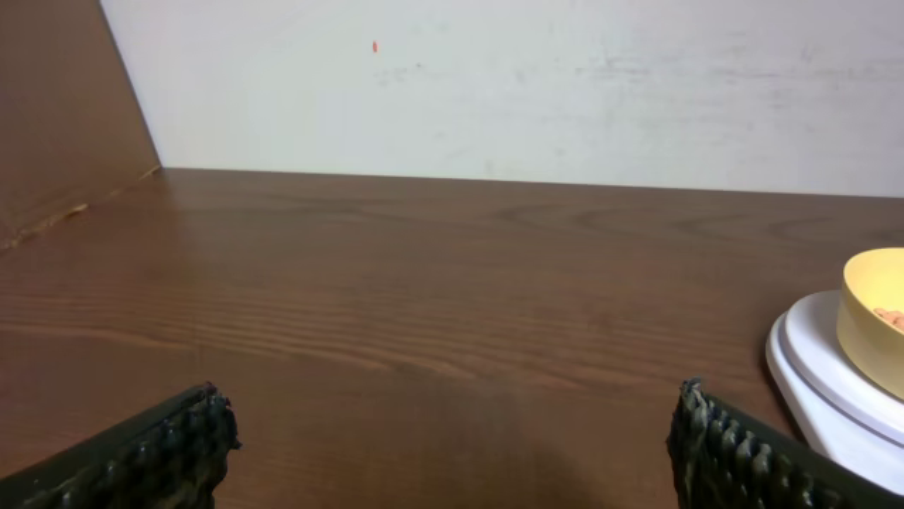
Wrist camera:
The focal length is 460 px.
**Question:** Quick one: is the scale near x=849, y=414 leftward of the tool tip?
[A] Yes
[B] No
**Answer:** [B] No

**Question:** how much do we shift the wrist sideways to center the fingers on the pale yellow bowl near x=870, y=338
[A] 23 cm left
[B] 23 cm right
**Answer:** [B] 23 cm right

**Question:** What's the forward offset of the pale yellow bowl near x=870, y=338 from the fingertips along the tool axis?
[A] 21 cm
[B] 14 cm
**Answer:** [B] 14 cm

